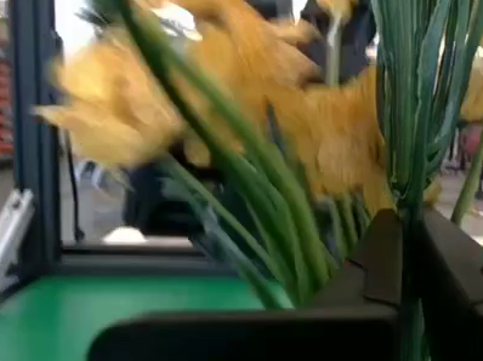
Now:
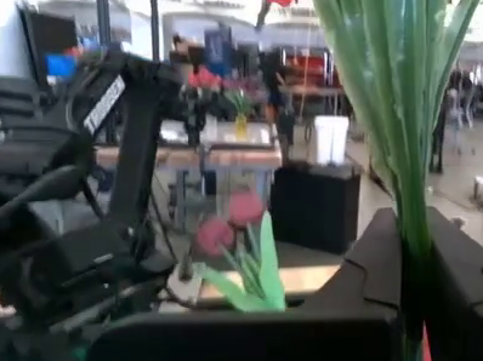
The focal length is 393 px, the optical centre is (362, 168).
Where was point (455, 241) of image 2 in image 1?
on the gripper
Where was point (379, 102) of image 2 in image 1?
moved
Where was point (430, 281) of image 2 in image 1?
on the gripper
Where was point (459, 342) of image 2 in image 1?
on the gripper
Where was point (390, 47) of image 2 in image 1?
moved
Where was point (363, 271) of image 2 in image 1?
on the gripper
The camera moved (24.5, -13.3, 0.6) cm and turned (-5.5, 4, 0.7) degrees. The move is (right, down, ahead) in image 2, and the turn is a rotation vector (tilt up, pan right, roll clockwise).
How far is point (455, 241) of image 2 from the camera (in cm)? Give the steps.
Match in image 1: it moves with the camera, so can't triangulate
Depth ≈ 8.2 cm
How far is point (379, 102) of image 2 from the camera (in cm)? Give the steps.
Match in image 1: it moved, so can't triangulate
Depth ≈ 8.8 cm
